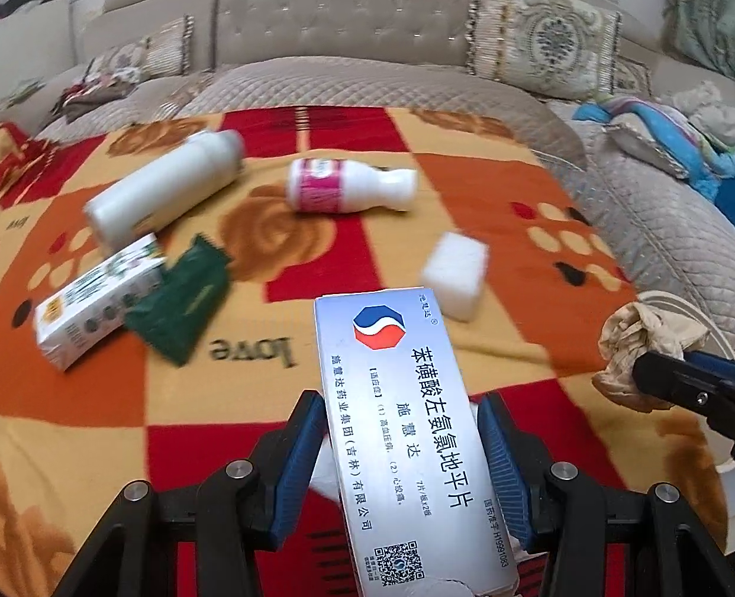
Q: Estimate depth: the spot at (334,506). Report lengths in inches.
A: 6.5 inches
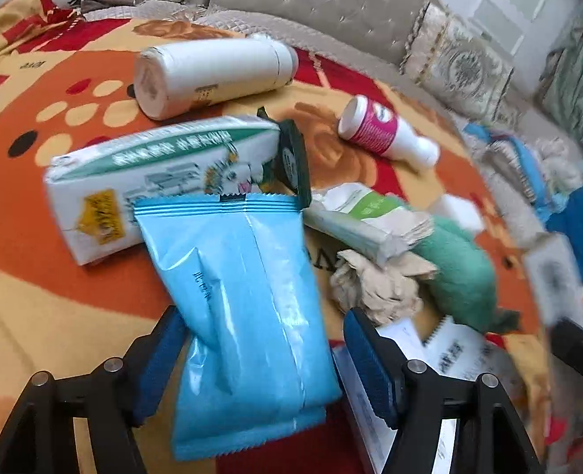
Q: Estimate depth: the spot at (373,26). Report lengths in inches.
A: 43.6 inches
